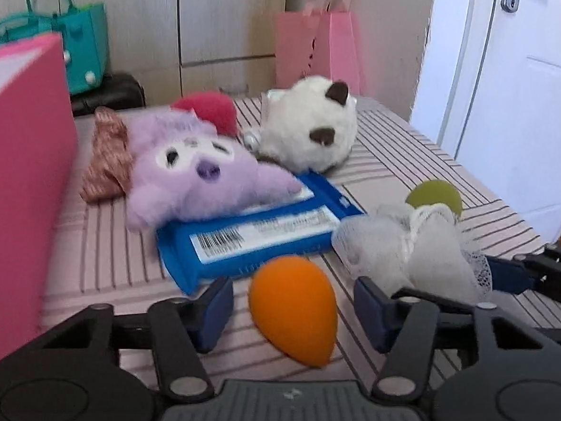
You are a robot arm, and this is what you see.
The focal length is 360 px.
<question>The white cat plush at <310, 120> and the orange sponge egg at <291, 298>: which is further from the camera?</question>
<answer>white cat plush</answer>
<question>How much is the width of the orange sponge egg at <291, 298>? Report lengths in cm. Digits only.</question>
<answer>3.8</answer>
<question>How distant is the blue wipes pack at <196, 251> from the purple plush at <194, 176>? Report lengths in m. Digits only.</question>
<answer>0.040</answer>
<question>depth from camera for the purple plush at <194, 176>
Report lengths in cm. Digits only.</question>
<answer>18.6</answer>
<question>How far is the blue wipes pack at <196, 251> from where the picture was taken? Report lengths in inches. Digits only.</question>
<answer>7.1</answer>
